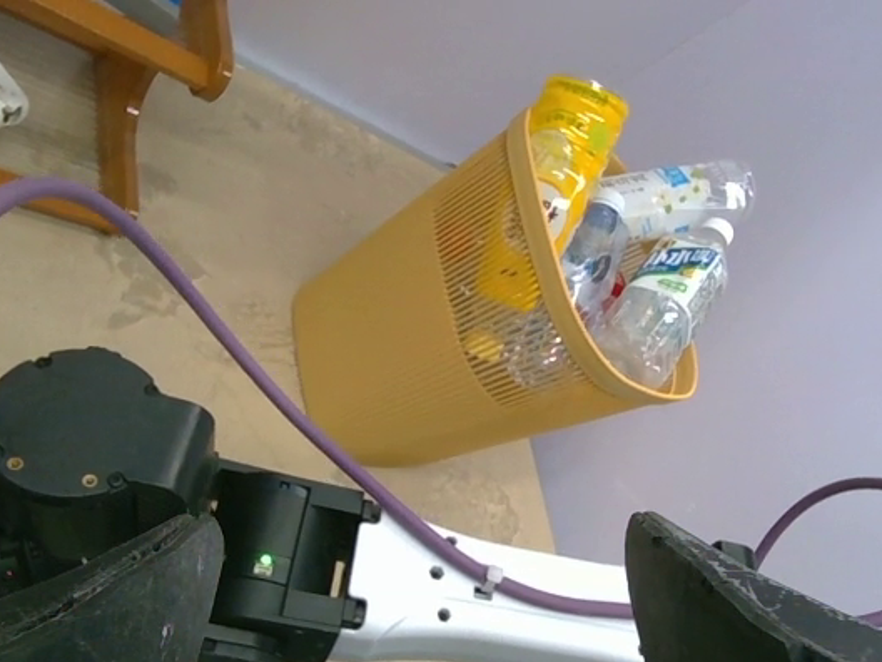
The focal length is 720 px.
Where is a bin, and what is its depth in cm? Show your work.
Pixel: (413, 397)
Opposite edges: (388, 220), (538, 433)
Span in the image = √((538 − 388)² + (433 − 220)²) = 261 px
Real span ≈ 22.6 cm
Depth = focal length × real span ÷ span in the image = 720 × 22.6 ÷ 261 = 62.3 cm
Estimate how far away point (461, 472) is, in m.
0.844
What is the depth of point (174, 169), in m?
0.652
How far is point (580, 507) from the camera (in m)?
0.967
